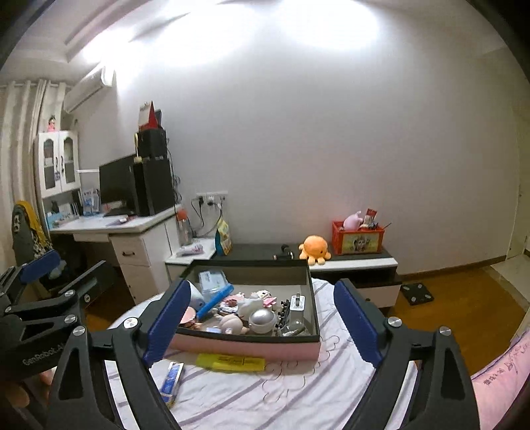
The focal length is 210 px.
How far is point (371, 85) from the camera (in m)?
1.017
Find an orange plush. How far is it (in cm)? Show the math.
Position in the image: (313, 248)
Opposite edges: (312, 235), (315, 261)
Span in the image = sqrt((315 - 312)^2 + (261 - 235)^2) = 26 px
Real span ≈ 15.1 cm
Distance = focal length * real span / span in the image = 210 * 15.1 / 26 = 122.0 cm
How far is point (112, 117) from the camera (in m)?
1.334
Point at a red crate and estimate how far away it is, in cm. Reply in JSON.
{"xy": [363, 240], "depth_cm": 116.1}
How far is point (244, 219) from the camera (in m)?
1.448
